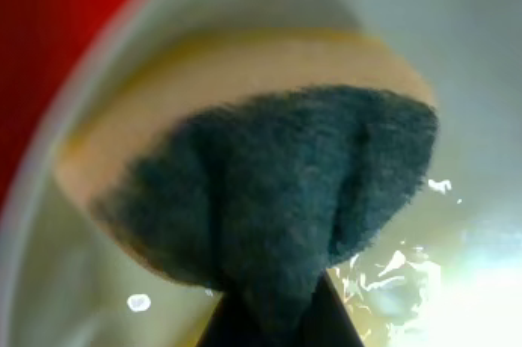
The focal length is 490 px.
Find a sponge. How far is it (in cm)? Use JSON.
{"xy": [245, 168], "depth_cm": 8.0}
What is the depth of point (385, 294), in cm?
10.8
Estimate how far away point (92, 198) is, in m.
0.09
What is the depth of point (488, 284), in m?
0.11
